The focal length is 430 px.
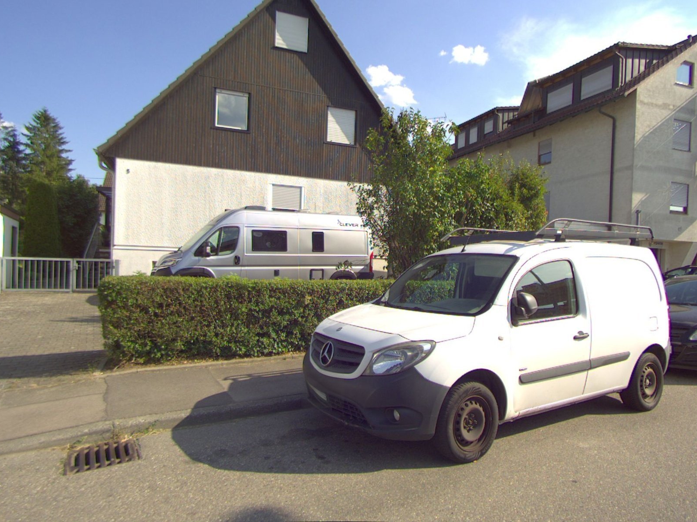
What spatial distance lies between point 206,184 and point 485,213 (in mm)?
8714

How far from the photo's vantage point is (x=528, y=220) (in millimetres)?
10477

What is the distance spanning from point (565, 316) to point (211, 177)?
1184 centimetres

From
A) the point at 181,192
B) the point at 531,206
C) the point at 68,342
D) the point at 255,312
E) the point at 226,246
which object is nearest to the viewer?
the point at 255,312

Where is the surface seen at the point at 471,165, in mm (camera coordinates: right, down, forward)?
(2509, -1861, 8800)

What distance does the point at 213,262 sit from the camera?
34.4 feet

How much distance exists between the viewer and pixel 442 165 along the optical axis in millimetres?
8554

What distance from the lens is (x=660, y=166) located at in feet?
64.8

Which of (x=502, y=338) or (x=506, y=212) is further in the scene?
(x=506, y=212)

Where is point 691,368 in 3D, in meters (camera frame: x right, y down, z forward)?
(5.29, 1.60, 6.71)

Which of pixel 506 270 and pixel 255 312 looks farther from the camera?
pixel 255 312

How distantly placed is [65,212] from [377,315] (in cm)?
2046

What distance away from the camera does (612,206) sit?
19.7m

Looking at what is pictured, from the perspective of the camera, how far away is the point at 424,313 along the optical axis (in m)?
3.64

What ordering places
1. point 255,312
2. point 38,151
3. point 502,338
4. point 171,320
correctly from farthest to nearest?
1. point 38,151
2. point 255,312
3. point 171,320
4. point 502,338

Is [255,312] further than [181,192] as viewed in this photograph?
No

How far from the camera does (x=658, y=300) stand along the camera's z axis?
16.3ft

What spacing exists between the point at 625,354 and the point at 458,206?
470 cm

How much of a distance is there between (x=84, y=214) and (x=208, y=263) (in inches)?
554

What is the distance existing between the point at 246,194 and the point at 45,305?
635 cm

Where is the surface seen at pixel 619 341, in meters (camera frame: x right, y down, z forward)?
(2.72, 0.78, 4.36)

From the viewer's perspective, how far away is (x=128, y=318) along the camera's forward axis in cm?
500

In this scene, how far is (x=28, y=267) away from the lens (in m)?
16.3
